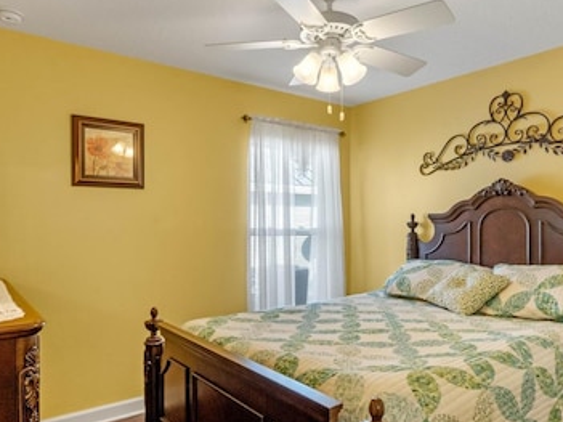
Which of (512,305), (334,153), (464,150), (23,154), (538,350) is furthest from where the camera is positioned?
(334,153)

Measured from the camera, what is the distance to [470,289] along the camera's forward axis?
2690 millimetres

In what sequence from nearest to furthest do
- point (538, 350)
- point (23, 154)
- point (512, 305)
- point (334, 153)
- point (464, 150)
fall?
point (538, 350) < point (512, 305) < point (23, 154) < point (464, 150) < point (334, 153)

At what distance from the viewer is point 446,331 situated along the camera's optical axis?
2.24m

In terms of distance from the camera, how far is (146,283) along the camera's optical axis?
3393mm

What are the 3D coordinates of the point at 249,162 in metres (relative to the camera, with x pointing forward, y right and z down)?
(3.88, -0.26, -0.40)

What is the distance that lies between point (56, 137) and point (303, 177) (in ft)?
6.60

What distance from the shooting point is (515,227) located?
311 centimetres

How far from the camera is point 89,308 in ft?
10.3

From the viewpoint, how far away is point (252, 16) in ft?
8.82

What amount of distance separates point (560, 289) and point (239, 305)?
2.37m

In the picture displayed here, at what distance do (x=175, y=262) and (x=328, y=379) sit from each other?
2.16 metres

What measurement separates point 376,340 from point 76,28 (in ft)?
8.39

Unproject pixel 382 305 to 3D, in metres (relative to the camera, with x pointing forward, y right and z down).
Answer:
(2.95, 0.67, 0.63)

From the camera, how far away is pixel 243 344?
2.06 m

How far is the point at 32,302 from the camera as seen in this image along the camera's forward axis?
9.72ft

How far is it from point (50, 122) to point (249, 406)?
2326mm

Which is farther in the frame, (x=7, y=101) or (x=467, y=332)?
(x=7, y=101)

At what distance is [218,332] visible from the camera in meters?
2.24

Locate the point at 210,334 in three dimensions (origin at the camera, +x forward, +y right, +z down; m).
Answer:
(2.25, -0.34, 0.61)

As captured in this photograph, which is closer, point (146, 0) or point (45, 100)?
point (146, 0)

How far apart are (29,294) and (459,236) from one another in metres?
3.04

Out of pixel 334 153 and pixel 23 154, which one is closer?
pixel 23 154
